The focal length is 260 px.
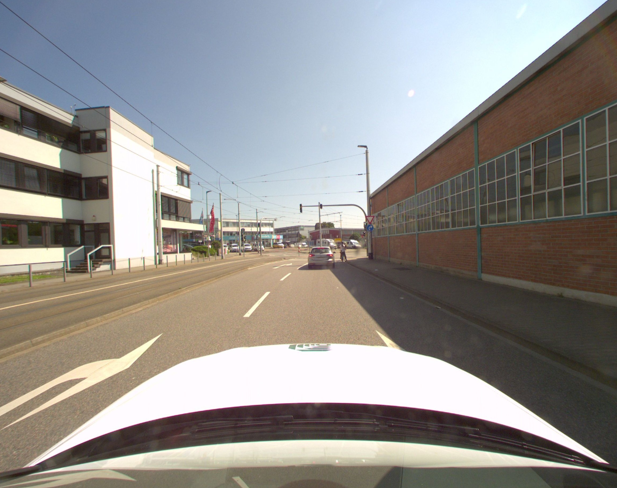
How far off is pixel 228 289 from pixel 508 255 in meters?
8.99

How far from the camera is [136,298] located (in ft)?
24.6

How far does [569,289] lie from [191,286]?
36.1ft

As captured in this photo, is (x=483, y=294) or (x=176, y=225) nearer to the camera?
(x=483, y=294)

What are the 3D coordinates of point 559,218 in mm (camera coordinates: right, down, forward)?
(5651, -571, 5882)

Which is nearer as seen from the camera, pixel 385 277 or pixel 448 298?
pixel 448 298

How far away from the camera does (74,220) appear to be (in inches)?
732

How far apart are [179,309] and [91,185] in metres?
19.0

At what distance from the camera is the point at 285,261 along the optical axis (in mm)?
26440

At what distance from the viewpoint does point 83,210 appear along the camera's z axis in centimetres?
1924

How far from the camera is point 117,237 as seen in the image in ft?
63.4

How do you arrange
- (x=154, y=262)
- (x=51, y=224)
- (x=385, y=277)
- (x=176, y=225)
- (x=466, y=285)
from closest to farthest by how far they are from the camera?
(x=466, y=285), (x=385, y=277), (x=51, y=224), (x=154, y=262), (x=176, y=225)

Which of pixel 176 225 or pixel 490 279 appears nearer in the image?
pixel 490 279

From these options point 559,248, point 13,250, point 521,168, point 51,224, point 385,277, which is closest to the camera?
point 559,248

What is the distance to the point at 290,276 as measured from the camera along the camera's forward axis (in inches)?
511

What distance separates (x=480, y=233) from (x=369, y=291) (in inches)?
162

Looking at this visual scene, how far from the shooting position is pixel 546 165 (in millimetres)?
6235

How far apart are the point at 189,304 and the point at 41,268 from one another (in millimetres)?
17032

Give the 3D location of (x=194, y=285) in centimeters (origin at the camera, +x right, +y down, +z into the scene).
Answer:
(-444, 161, 1001)

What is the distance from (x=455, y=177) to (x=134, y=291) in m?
12.2

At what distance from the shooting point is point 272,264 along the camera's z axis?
21714 millimetres

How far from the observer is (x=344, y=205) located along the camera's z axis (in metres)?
31.8

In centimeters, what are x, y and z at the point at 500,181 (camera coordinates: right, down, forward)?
(562, -182, 766)
